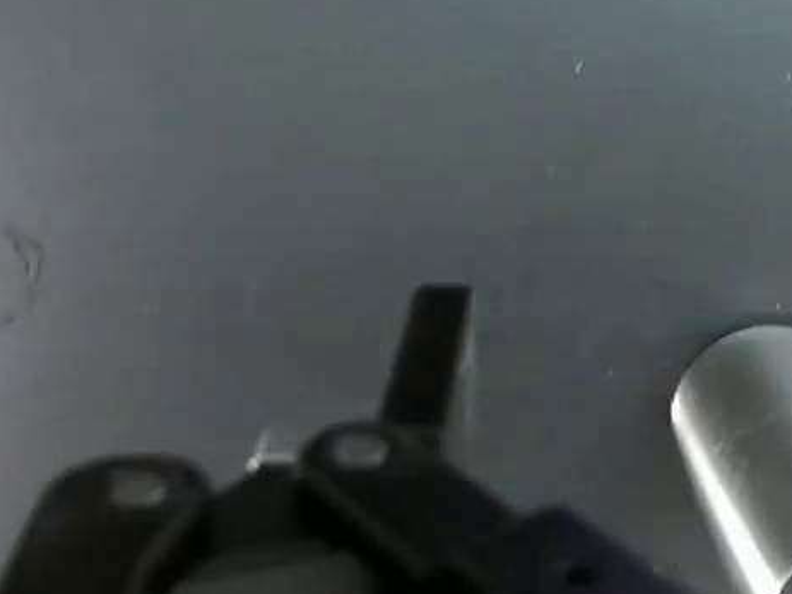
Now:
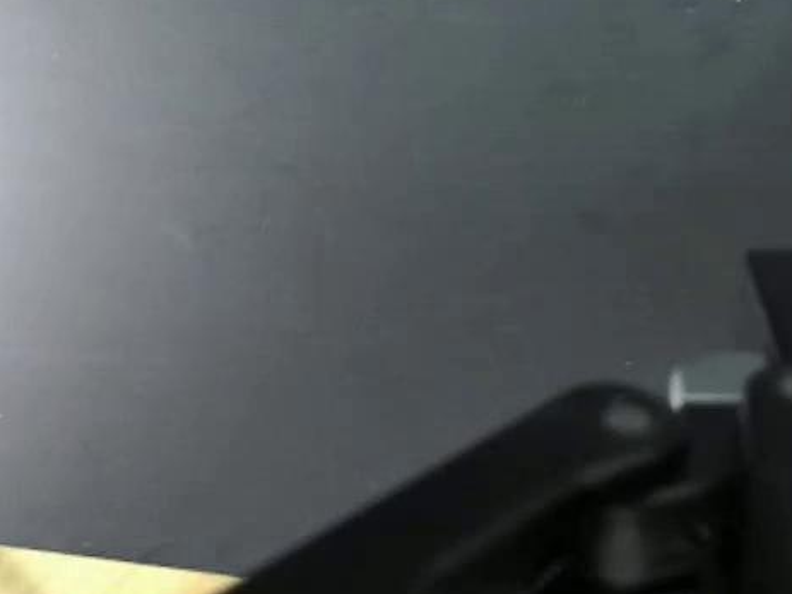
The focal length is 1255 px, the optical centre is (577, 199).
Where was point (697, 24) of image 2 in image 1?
[532, 422]
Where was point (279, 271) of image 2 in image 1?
out of view
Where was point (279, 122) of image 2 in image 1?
hidden
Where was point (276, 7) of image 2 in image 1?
[187, 408]
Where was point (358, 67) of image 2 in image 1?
[255, 454]
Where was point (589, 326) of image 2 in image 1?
out of view
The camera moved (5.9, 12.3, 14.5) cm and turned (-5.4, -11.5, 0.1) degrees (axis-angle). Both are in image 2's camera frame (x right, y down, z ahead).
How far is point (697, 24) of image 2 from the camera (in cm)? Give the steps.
Same point in image 1: (532, 422)
Lens distortion: small
Without the rotation = (532, 422) rotated by (5.4, 11.5, -0.1) degrees = (785, 303)
Parallax in y = 303 − 24 = 279 px
Pixels from centre = 303 − 199 = 104 px
Depth = (focal length × move down − pixels from centre × move ahead) / parallax = (1255 × 12.3 − 104 × 14.5) / 279 = (15436.5 − 1508) / 279 = 13928.5 / 279 = 49.9 cm
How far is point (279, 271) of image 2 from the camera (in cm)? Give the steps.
Same point in image 1: out of view, so can't triangulate
Estimated depth ≈ 56.3 cm
